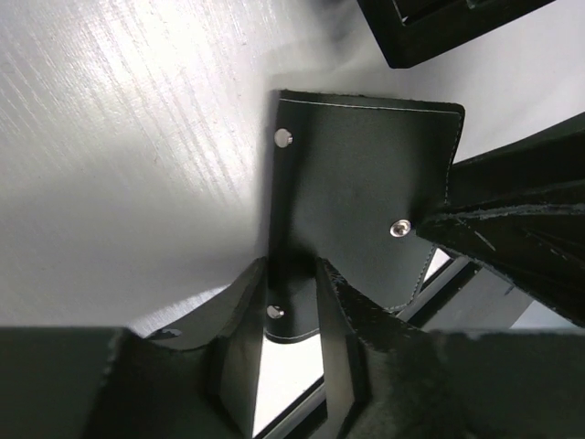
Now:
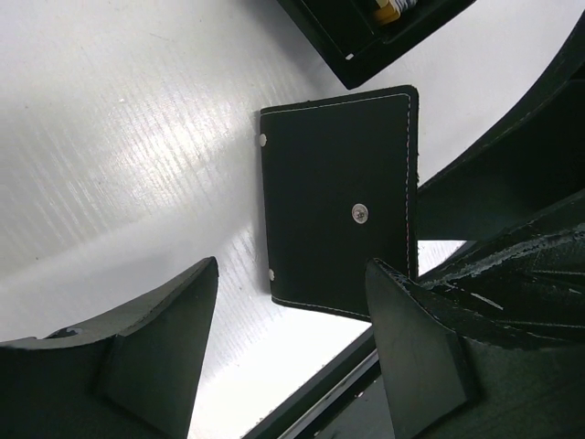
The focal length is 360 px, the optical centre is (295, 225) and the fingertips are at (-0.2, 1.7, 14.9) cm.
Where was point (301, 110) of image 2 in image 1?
[336, 106]
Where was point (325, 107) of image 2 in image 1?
[367, 109]
